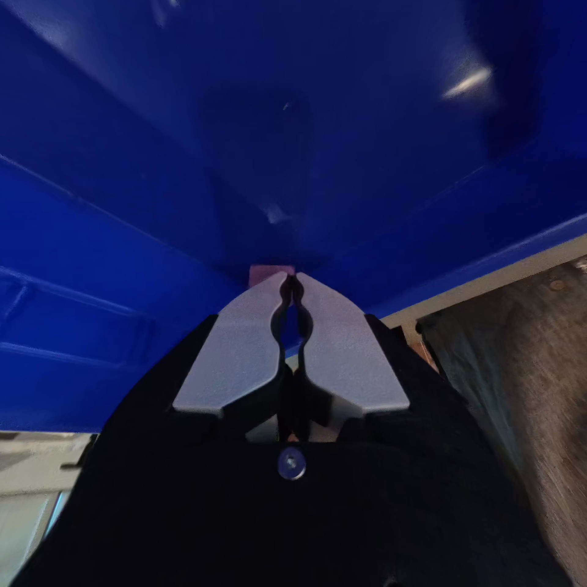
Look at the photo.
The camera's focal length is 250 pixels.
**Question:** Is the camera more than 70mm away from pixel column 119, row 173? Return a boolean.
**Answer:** True

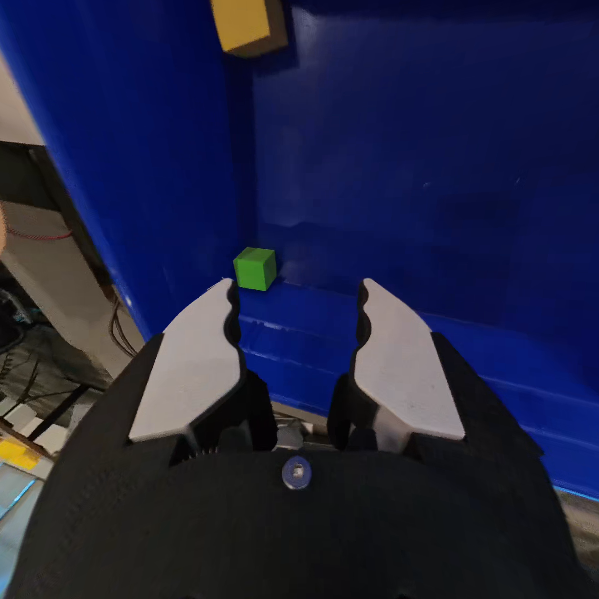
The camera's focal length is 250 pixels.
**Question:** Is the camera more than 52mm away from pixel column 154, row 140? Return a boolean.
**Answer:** True

